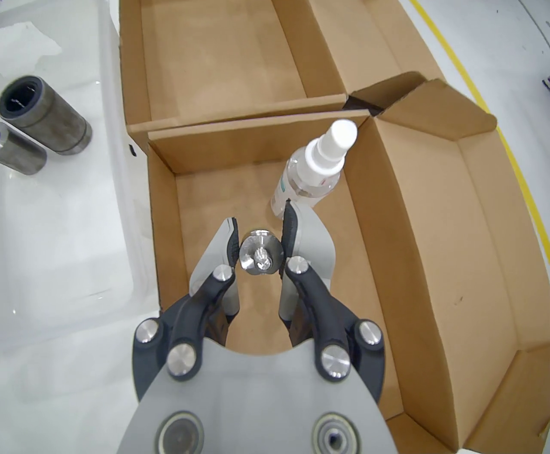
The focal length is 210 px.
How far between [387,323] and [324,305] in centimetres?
21.0

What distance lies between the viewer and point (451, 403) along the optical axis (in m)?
0.158

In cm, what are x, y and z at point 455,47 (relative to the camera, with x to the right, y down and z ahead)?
(136.6, -124.0, 131.1)

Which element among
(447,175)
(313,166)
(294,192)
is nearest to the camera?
(313,166)

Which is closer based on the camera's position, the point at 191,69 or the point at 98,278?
the point at 98,278

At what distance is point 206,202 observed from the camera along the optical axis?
23.3 centimetres

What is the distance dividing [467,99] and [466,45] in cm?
209.1

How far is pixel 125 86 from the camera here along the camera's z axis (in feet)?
0.579

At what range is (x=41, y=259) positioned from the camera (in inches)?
8.11

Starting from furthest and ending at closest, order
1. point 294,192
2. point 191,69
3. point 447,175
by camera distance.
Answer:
1. point 191,69
2. point 447,175
3. point 294,192

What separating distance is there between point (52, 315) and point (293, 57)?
0.429 metres

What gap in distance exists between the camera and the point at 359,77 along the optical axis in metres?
0.221

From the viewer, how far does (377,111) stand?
208mm

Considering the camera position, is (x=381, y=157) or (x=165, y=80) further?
(x=165, y=80)

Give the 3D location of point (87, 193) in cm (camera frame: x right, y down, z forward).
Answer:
(-20.3, -2.9, 22.5)

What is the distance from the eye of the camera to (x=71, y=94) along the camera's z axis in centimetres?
24.6

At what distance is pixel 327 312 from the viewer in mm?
70

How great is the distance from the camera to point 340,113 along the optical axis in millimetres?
196

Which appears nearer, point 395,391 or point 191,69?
point 395,391

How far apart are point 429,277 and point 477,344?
0.103 meters

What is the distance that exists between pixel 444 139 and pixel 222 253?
348mm

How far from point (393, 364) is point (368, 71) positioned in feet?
1.131

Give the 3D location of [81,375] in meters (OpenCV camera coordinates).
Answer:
(-0.186, 0.158, 0.188)
